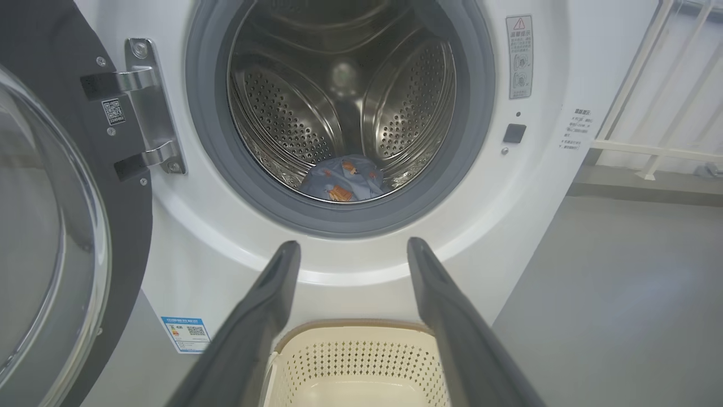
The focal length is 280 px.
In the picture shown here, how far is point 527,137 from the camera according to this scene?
0.325 metres

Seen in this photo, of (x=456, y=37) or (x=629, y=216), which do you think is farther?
(x=629, y=216)

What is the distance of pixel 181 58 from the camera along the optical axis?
10.46 inches

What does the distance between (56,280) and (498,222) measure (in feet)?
1.459

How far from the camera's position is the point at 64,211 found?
0.175 metres

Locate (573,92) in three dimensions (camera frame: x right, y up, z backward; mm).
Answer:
(230, 112, -285)

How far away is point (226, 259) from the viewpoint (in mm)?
374

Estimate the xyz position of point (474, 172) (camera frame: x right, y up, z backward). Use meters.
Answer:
(0.147, 0.032, -0.351)

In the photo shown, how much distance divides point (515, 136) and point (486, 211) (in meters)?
0.103

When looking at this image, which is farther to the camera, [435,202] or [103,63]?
[435,202]

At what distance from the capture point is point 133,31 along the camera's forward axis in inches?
9.65

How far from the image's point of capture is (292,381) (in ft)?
1.494

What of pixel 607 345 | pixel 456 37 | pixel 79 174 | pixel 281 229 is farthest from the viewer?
pixel 607 345

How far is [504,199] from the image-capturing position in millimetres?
361

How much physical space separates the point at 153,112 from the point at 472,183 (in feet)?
1.223

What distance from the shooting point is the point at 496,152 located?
33.6 centimetres

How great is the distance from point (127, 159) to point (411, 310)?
422mm

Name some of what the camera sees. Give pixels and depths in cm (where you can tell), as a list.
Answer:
- basket (350, 335): 45.6 cm
- drum (294, 107)
- hinge (147, 107): 26.9 cm
- washing machine door (56, 186)
- bulging window (34, 255)
